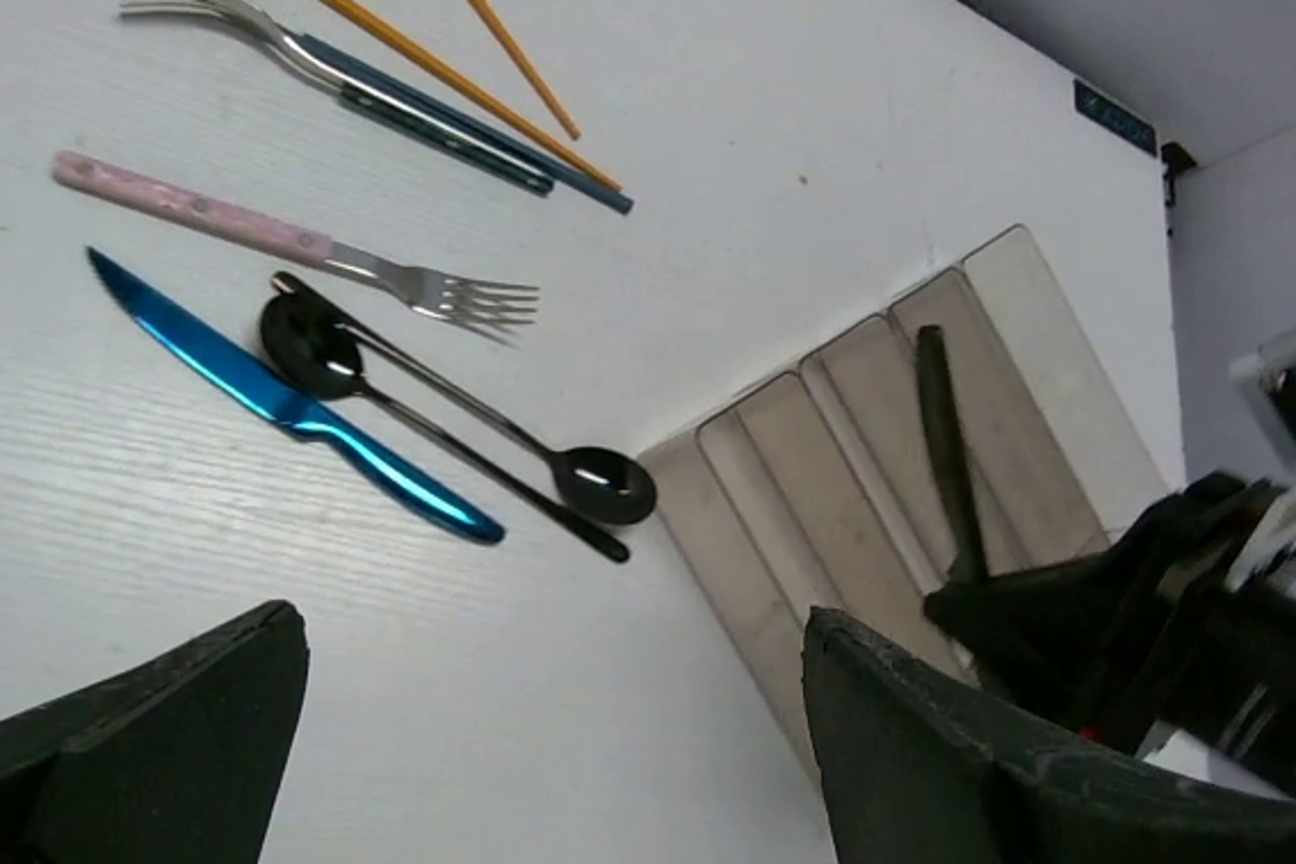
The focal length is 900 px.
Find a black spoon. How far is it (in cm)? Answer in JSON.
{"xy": [608, 486], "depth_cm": 44.6}
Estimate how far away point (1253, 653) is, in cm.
26.0
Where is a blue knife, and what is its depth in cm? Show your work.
Position in the image: (213, 354)
Edges: (104, 282), (489, 543)
Size in pixels = √((489 - 104)² + (543 - 282)²) = 465 px
Physical size ≈ 20.0 cm
Distance from the camera = focal length · physical size / size in pixels = 900 · 20.0 / 465 = 38.7 cm
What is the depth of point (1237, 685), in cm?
26.5
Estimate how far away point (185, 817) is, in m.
0.106
